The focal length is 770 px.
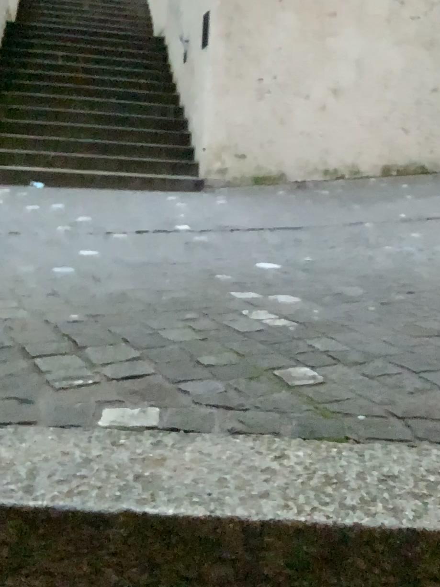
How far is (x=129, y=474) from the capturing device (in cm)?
115

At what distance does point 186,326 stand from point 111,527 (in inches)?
35.6

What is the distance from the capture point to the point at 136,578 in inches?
41.4

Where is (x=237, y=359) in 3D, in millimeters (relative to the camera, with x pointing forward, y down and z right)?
(1677, 141, 37)

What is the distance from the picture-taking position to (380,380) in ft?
5.28

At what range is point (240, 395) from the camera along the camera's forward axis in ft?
4.82

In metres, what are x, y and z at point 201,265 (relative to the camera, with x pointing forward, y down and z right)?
(2.90, -0.10, -0.07)

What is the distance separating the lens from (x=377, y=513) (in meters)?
1.06

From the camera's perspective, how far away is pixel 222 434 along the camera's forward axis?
1.29m

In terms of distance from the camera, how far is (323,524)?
1037mm

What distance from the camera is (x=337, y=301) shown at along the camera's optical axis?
236 centimetres

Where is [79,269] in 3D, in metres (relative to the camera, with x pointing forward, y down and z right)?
(2.66, -0.08, -0.48)

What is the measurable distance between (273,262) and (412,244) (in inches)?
40.3

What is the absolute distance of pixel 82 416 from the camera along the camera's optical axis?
1.33m
